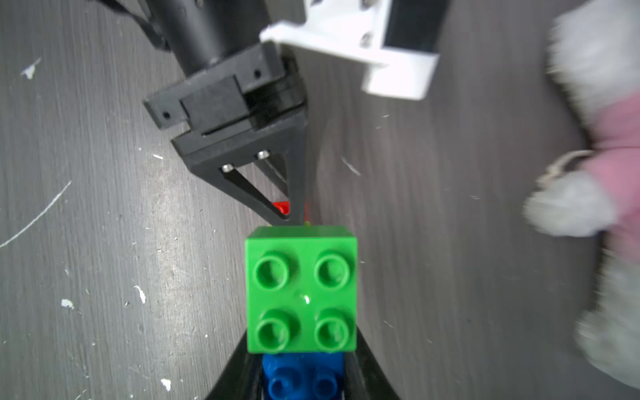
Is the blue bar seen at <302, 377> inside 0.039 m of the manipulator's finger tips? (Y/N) Y
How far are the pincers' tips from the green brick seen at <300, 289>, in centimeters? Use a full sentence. The distance from the fingertips to the green brick seen at <300, 289> is 3.9 cm.
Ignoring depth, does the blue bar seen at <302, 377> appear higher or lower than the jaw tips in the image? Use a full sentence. In the image, the blue bar seen at <302, 377> appears lower than the jaw tips.
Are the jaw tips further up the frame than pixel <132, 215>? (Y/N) N.
